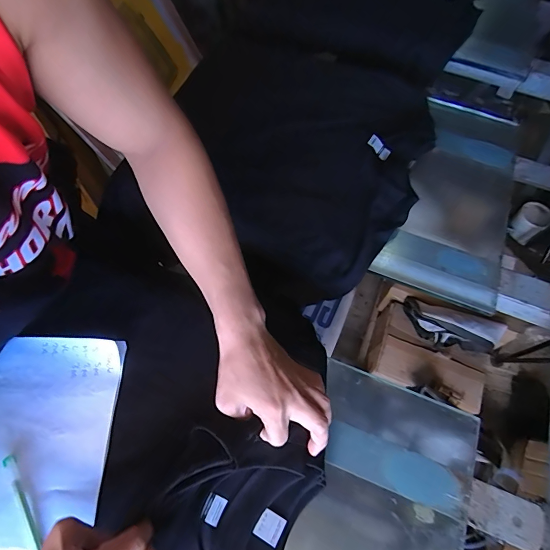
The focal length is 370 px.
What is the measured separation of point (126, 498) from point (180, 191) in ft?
1.03

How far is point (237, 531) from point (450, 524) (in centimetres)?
23.6

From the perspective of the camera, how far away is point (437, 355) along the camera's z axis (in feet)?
3.58

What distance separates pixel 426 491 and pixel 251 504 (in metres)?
0.20

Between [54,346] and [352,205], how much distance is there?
1.451 ft

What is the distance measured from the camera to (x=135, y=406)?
1.407ft

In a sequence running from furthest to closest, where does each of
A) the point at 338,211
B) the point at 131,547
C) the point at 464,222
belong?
the point at 464,222
the point at 338,211
the point at 131,547

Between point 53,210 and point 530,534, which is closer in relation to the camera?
point 53,210

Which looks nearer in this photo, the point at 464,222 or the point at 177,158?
the point at 177,158

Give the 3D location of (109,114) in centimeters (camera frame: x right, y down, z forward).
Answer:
(-13.8, -13.4, 30.9)

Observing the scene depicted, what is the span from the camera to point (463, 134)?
693mm

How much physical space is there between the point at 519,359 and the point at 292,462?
1.30m

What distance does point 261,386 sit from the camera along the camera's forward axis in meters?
0.36

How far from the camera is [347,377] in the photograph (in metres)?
0.47

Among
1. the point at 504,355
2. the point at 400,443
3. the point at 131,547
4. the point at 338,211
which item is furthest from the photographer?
the point at 504,355

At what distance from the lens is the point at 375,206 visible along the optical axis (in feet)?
1.79

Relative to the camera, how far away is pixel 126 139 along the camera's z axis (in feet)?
1.11

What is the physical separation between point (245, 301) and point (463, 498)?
33.6cm

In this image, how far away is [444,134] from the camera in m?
0.71

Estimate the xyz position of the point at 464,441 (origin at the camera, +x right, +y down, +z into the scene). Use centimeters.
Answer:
(22.8, 20.0, 44.5)

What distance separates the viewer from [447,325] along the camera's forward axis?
1.04 m

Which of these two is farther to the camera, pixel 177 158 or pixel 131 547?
pixel 177 158

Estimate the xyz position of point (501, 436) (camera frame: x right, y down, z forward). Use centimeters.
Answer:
(73.4, 52.4, 119.9)
